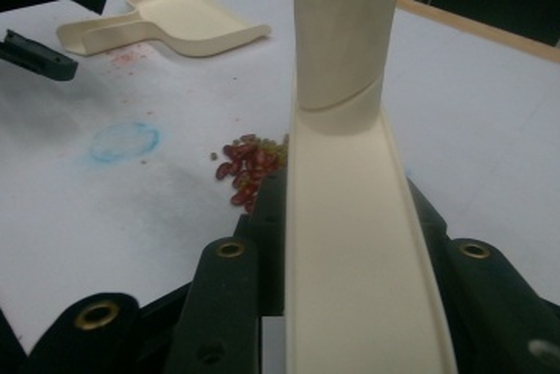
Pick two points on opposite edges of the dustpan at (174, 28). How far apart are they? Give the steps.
Actual span: about 20.0 cm
Edge pixels: (59, 28), (268, 28)
Span in pixels = 268 - 59 = 209 px
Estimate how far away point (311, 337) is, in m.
0.06
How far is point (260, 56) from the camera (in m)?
0.35
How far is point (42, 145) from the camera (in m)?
0.24
